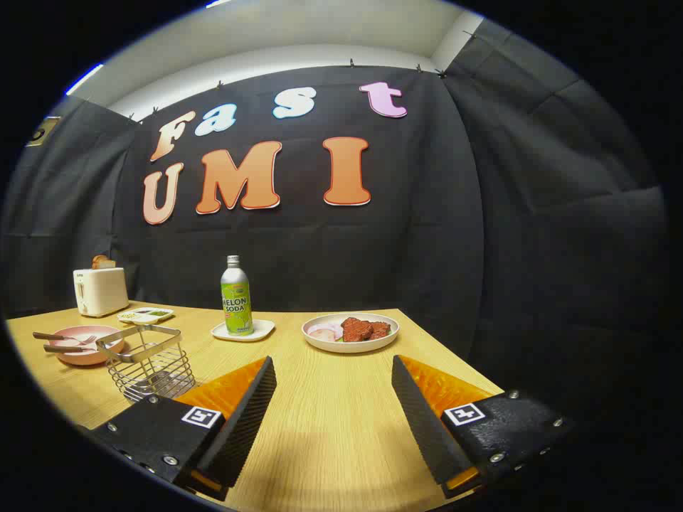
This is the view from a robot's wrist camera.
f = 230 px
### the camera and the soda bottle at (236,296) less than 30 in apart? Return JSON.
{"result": true}

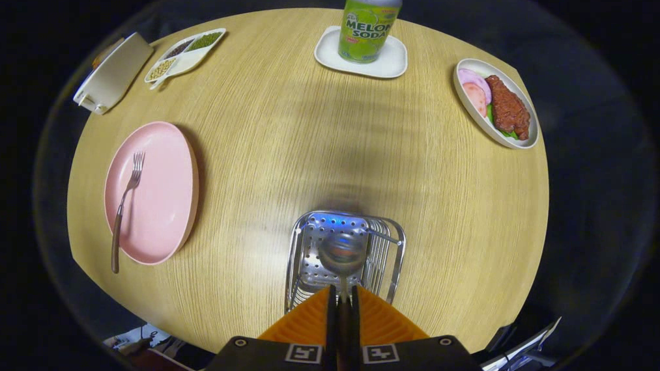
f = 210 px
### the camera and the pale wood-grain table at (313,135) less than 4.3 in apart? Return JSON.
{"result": false}

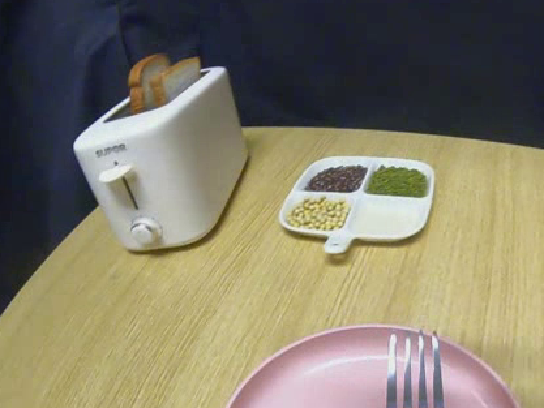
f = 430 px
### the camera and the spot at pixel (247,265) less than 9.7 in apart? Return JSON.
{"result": false}

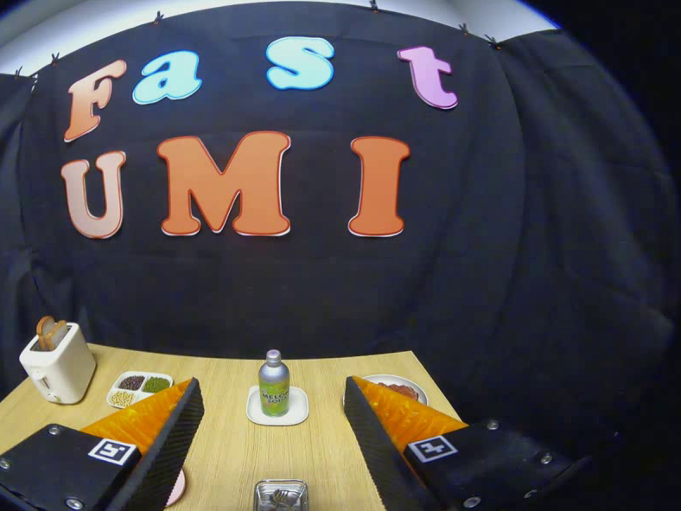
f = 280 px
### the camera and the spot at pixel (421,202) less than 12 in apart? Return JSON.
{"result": false}

